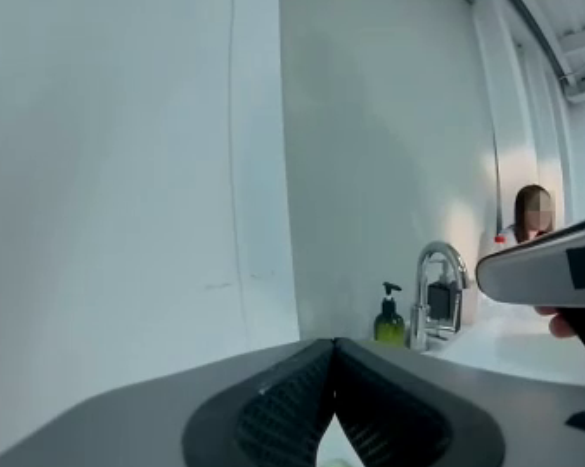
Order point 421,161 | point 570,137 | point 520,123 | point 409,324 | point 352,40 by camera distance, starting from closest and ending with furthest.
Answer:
1. point 409,324
2. point 352,40
3. point 421,161
4. point 520,123
5. point 570,137

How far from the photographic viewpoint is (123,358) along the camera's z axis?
1.168 feet

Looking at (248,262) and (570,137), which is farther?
(570,137)

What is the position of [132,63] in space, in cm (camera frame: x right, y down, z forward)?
(-25.9, -25.7, 33.7)

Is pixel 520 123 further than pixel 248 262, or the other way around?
pixel 520 123

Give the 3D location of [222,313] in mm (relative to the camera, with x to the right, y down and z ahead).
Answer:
(-116, 131, 422)

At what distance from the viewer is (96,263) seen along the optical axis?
33.9 centimetres

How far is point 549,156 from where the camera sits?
176.5 centimetres

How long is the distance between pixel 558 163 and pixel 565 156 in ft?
2.92

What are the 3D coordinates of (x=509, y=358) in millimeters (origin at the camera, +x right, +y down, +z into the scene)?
(617, 386, 571)

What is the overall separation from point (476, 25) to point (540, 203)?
4.962 feet

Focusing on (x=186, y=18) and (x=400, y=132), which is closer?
(x=186, y=18)

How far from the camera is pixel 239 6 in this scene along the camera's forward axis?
15.72 inches

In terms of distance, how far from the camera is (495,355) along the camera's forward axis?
0.61m

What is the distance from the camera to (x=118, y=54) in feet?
1.07

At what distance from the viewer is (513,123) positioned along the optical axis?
4.233 ft

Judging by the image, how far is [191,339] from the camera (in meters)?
0.40

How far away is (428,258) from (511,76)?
5.907 feet

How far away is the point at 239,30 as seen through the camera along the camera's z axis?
0.40 m

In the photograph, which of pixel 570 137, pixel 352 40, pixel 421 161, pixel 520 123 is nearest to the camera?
pixel 352 40

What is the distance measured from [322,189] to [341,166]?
0.10m

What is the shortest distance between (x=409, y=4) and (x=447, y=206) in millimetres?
1023

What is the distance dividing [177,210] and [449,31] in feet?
5.64
